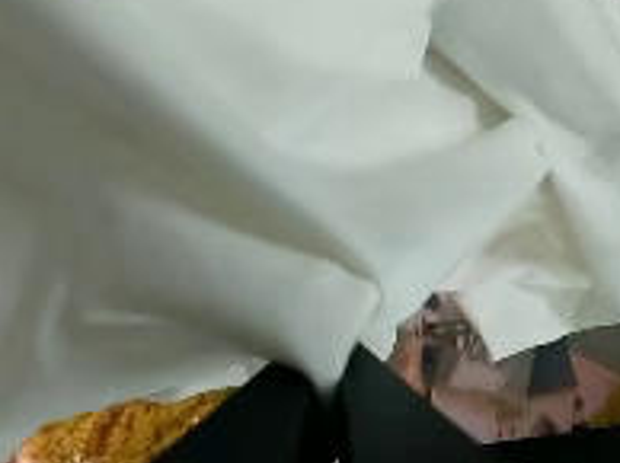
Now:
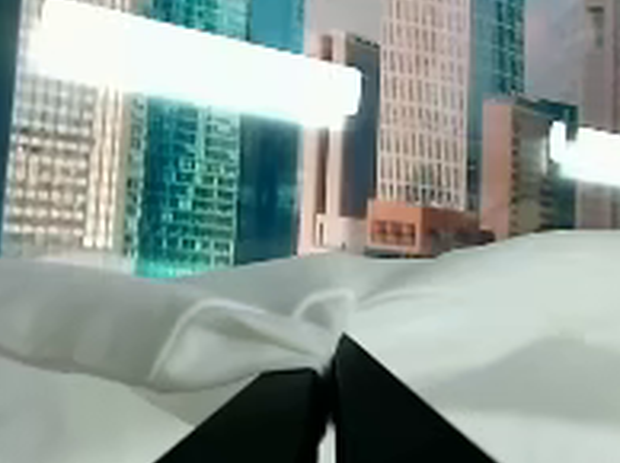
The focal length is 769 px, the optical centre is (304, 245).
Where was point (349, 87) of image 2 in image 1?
out of view
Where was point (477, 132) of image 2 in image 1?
out of view
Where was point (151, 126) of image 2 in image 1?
out of view
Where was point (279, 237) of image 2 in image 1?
out of view
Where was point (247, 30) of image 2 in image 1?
out of view
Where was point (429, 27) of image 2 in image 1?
out of view
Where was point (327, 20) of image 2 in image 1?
out of view
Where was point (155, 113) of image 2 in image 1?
out of view
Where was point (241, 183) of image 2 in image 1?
out of view
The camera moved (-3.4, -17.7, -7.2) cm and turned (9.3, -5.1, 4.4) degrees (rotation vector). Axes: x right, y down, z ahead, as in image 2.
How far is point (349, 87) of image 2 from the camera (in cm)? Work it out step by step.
Same point in image 1: out of view, so can't triangulate
Depth by eye: about 38.6 cm
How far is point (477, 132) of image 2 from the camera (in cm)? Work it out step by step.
Same point in image 1: out of view, so can't triangulate
Depth by eye: about 43.1 cm
